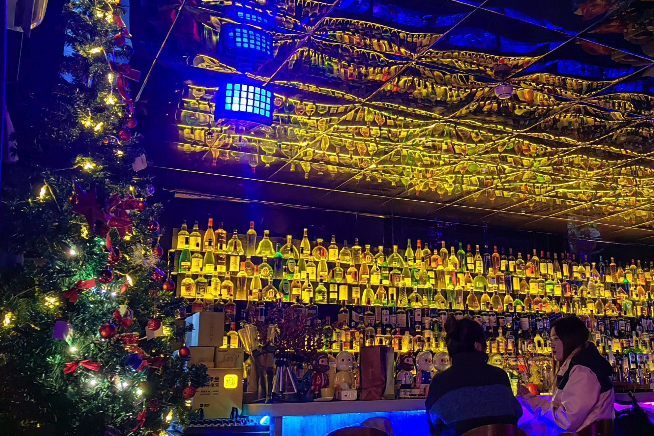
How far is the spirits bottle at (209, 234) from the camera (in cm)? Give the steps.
Endpoints: (208, 219), (206, 250)
True size ≈ 25.9 cm
Size in the image = √((208 - 206)² + (250 - 219)²) = 31 px
Focal length ≈ 700 px
Depth = focal length · true size / size in the image = 700 · 25.9 / 31 = 584.8 cm
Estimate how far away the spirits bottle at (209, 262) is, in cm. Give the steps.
Endpoints: (210, 246), (207, 274)
True size ≈ 23.0 cm
Size in the image = √((210 - 207)² + (274 - 246)²) = 28 px
Depth = focal length · true size / size in the image = 700 · 23.0 / 28 = 575.0 cm
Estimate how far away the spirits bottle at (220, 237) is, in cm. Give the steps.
Endpoints: (221, 222), (222, 253)
True size ≈ 27.0 cm
Size in the image = √((222 - 221)² + (253 - 222)²) = 31 px
Depth = focal length · true size / size in the image = 700 · 27.0 / 31 = 609.7 cm
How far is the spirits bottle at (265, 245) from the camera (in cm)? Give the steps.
Endpoints: (265, 229), (265, 257)
True size ≈ 24.5 cm
Size in the image = 257 - 229 = 28 px
Depth = focal length · true size / size in the image = 700 · 24.5 / 28 = 612.5 cm
